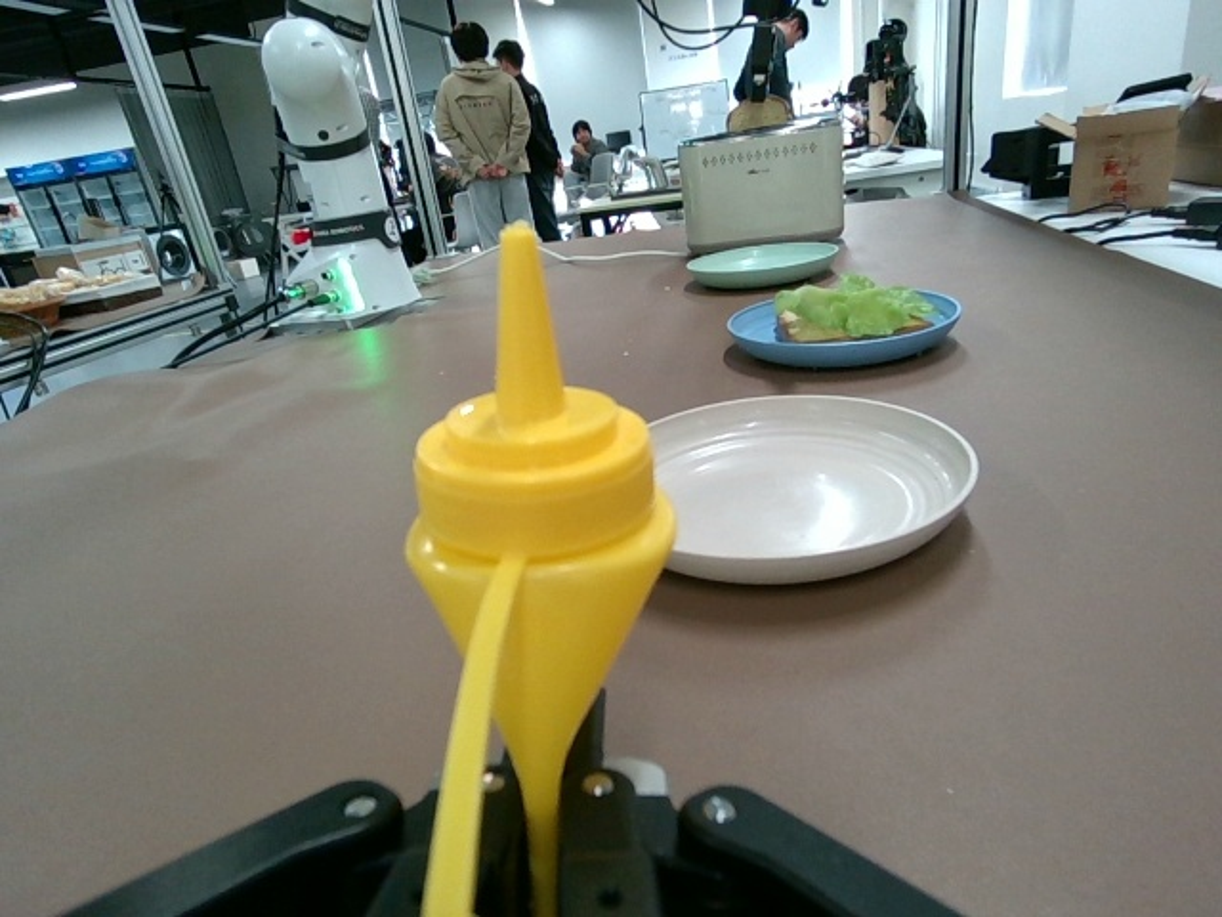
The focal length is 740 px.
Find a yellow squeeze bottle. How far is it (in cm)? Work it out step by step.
Location: (541, 539)
Edge pixels: (409, 563), (650, 587)
Apparent size = sqrt((650 - 409)^2 + (587 - 563)^2) = 242 px
True size ≈ 3.6 cm
Depth = focal length * true size / apparent size = 740 * 3.6 / 242 = 11.0 cm
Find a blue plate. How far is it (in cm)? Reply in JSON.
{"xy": [787, 352], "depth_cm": 59.0}
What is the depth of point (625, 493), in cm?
10.7
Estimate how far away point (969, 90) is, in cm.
142.4
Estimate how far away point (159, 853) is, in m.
0.240
